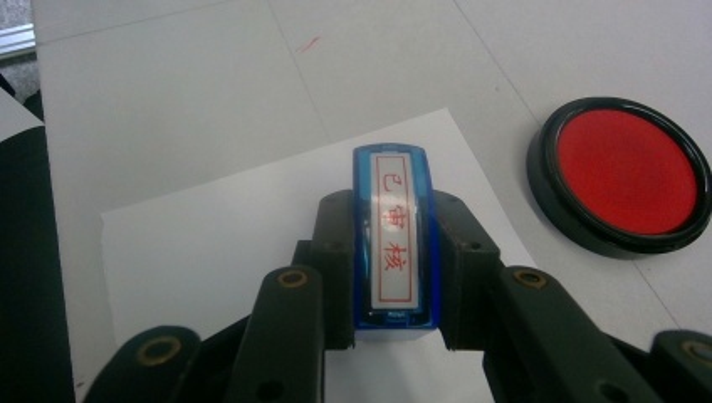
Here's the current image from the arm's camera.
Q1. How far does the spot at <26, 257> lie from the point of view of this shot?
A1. 13.6 centimetres from the camera.

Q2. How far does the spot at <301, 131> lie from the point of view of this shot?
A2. 15.5 centimetres from the camera.

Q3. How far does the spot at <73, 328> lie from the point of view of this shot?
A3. 12.1 centimetres from the camera.

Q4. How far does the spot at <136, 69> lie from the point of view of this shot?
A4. 16.2 centimetres from the camera.

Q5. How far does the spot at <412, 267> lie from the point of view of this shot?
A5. 7.6 centimetres from the camera.

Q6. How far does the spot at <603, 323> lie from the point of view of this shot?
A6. 13.2 centimetres from the camera.

